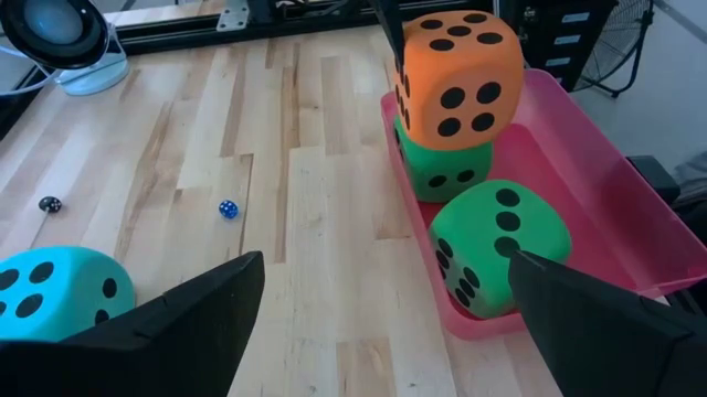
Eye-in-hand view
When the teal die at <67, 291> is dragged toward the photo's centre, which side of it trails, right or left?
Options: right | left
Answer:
left
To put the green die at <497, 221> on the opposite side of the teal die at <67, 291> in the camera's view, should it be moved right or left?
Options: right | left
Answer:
left
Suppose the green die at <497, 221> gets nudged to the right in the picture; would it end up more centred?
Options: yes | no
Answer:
no
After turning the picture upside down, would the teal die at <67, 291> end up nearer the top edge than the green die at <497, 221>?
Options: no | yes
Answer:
yes
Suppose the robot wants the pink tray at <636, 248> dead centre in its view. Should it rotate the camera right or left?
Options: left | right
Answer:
right
